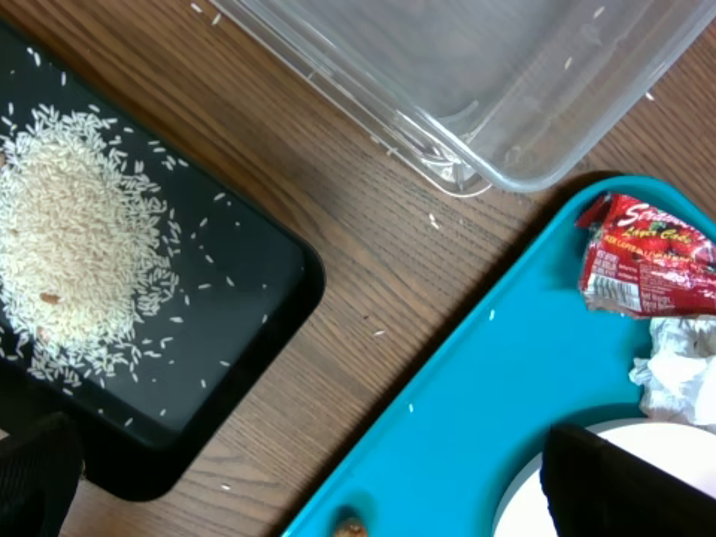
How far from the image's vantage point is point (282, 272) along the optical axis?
0.286 meters

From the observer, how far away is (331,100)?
26.9cm

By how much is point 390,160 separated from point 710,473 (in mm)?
296

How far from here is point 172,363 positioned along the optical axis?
290 millimetres

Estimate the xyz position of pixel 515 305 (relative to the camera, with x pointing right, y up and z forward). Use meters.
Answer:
(0.097, -0.023, 0.310)

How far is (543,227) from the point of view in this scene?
0.303 metres

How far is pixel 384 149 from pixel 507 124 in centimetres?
7.1

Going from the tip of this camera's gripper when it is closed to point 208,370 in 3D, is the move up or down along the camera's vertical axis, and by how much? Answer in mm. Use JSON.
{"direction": "down", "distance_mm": 30}

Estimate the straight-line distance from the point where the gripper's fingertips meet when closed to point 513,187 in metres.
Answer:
0.131

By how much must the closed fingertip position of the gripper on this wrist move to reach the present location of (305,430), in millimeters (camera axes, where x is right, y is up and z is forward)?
(-25, -72, 220)

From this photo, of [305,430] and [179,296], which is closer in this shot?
[179,296]

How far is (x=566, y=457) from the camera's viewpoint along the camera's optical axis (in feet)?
0.300

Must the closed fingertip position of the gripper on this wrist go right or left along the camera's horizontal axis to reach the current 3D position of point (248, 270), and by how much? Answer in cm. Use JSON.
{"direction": "left", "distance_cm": 5.5}

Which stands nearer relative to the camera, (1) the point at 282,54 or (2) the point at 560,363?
(1) the point at 282,54

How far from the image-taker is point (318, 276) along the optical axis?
0.941ft

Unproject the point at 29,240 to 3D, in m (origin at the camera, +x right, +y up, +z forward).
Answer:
(-0.190, 0.016, 0.262)

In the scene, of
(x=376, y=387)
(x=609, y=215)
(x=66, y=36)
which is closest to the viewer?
(x=66, y=36)

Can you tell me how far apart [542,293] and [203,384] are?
0.716ft

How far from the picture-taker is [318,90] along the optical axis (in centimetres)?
26.7

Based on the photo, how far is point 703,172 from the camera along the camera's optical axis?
30.8cm

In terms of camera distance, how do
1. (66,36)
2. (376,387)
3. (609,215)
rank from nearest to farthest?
(66,36) < (609,215) < (376,387)

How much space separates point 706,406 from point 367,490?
0.706ft

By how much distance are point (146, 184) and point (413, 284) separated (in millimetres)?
167

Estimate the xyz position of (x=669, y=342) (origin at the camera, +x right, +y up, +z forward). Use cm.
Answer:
(18.0, -4.3, 29.7)

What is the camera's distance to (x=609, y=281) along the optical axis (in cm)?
29.1

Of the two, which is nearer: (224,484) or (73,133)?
(73,133)

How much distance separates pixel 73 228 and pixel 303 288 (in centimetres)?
13.7
